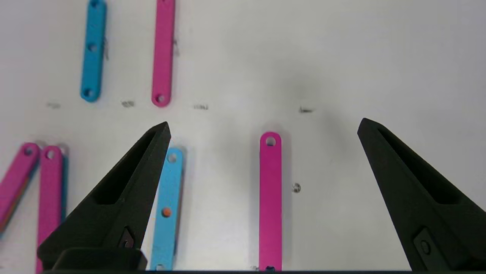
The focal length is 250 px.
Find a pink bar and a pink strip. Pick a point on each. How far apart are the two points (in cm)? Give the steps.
Pink bar: at (270, 151), depth ~ 22.7 cm
Pink strip: at (168, 25), depth ~ 25.9 cm
Gap in the image plane ~ 16.8 cm
Depth gap = 25.9 - 22.7 = 3.2 cm
Total distance = sqrt(gap in the image plane**2 + depth gap**2) = sqrt(16.8**2 + 3.2**2) = 17.1 cm
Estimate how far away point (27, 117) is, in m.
0.262
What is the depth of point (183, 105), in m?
0.252
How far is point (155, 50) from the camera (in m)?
0.256
